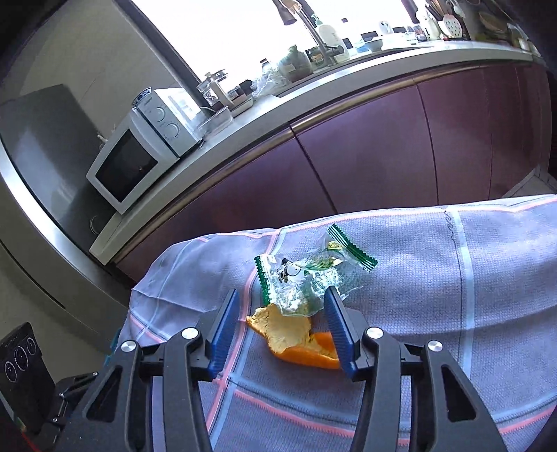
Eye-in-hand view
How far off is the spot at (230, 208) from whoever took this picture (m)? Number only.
0.509
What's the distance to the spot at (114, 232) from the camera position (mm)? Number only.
643
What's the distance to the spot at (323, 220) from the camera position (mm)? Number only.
194
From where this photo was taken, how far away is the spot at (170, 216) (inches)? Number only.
19.7
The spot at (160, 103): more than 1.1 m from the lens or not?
no
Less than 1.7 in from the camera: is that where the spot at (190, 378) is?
no
